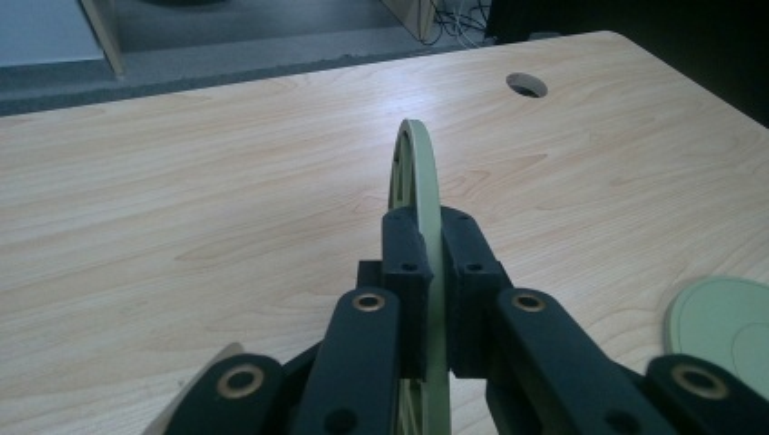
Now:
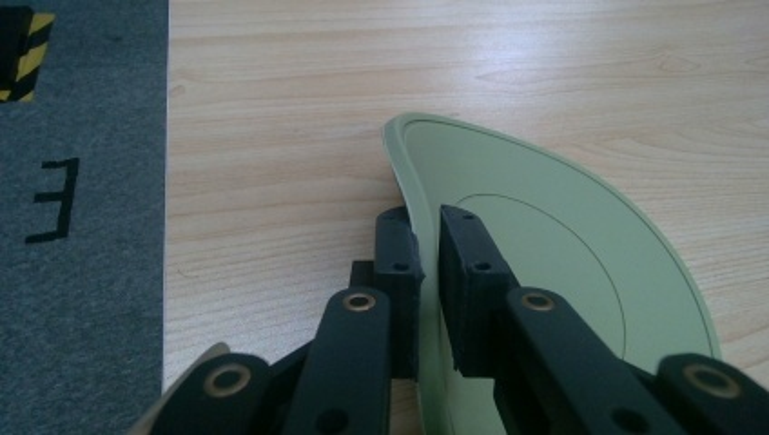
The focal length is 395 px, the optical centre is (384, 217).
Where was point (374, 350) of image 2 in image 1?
on the gripper
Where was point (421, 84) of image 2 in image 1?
[118, 277]
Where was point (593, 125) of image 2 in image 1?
[276, 285]
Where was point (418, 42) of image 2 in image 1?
[127, 232]
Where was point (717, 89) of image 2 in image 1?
hidden
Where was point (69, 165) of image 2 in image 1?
out of view
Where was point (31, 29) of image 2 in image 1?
out of view
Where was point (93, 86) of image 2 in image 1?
out of view
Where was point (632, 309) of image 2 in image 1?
out of view
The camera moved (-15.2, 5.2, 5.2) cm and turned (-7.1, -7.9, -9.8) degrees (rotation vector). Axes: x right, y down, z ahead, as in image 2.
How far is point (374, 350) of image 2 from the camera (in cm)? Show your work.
In image 1: it moves with the camera, so can't triangulate
Depth by eye ≈ 5.9 cm
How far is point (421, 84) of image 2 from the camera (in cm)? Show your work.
In image 1: (118, 277)
Lens distortion: small
Corrected for the turn = (118, 277) rotated by (7.1, 7.9, 9.8) degrees = (190, 187)
Disparity in x = 190 - 421 = -231 px
Pixels from centre = 190 - 384 = -194 px
Depth = (focal length * move right - pixels from centre * move ahead) / disparity = (395 * (-15.2) - (-194) * 5.2) / (-231) = (-6004 - (-1008.8)) / (-231) = -4995.2 / (-231) = 21.6 cm
